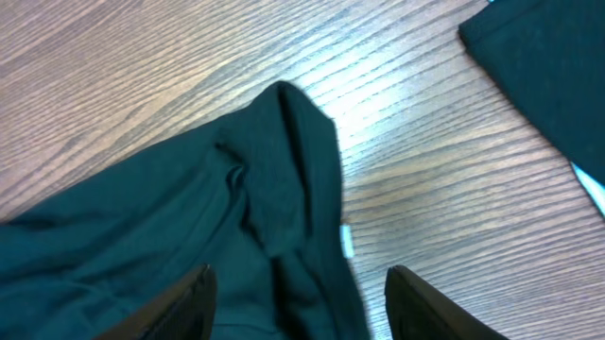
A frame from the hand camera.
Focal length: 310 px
Counting only the direction the gripper points, the dark fabric at x=221, y=199 is ahead of the jaw tips by 14.2 cm.
The TCP must translate sideways to align with the dark fabric at x=221, y=199, by 6.4 cm to the left.
